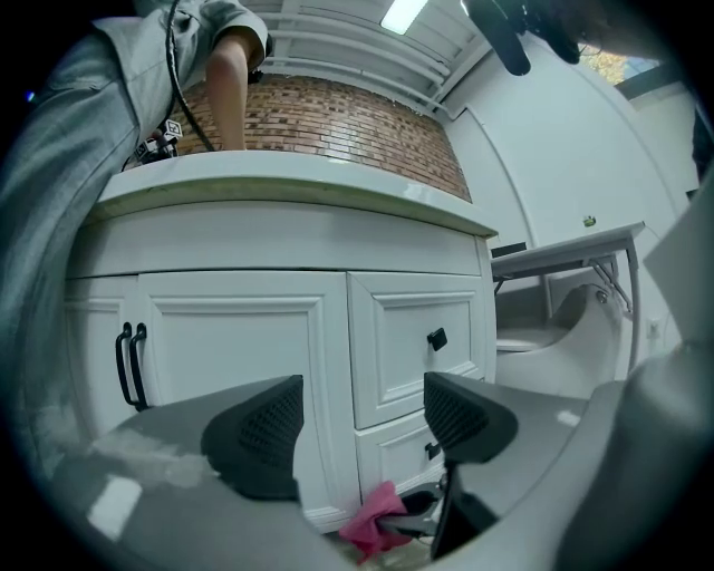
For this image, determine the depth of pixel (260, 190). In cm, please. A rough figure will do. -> That's 17 cm.
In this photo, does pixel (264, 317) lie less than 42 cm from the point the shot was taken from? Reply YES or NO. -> YES
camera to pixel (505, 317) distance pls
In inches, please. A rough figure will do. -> Pixel (505, 317) sits about 29 in away.
